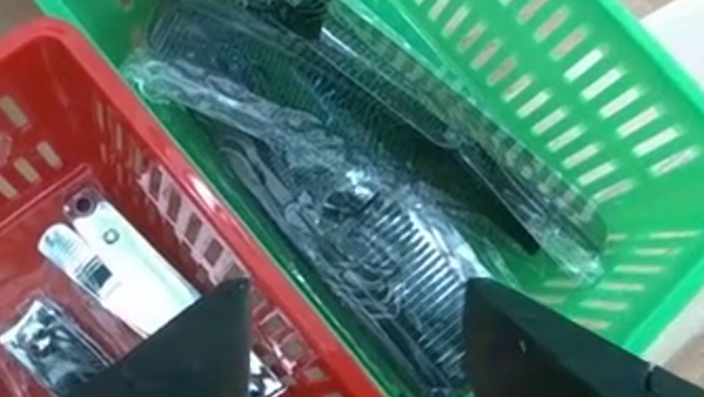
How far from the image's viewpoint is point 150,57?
161 millimetres

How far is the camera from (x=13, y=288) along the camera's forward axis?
0.578ft

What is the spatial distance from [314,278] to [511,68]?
0.09 meters

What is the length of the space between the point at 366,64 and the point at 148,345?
123mm

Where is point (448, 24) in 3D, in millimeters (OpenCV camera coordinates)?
(30, -54, 212)

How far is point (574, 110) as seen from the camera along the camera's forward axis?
198mm

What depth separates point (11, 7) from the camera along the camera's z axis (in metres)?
0.20

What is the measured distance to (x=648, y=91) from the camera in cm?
17.9

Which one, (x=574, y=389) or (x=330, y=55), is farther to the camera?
(x=330, y=55)

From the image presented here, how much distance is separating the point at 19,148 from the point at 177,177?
0.05m

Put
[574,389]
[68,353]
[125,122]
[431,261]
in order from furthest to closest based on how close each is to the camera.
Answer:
1. [431,261]
2. [68,353]
3. [125,122]
4. [574,389]

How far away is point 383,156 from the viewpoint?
7.47 inches

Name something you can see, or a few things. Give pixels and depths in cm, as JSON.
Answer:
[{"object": "baskets", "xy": [587, 116], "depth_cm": 19.6}]

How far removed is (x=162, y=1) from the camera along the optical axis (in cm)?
17.0

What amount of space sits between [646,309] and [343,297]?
0.244ft

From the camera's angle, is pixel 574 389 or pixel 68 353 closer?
pixel 574 389

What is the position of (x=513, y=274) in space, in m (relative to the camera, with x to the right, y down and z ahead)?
(0.045, 0.021, 0.196)

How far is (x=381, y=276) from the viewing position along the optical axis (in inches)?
7.45
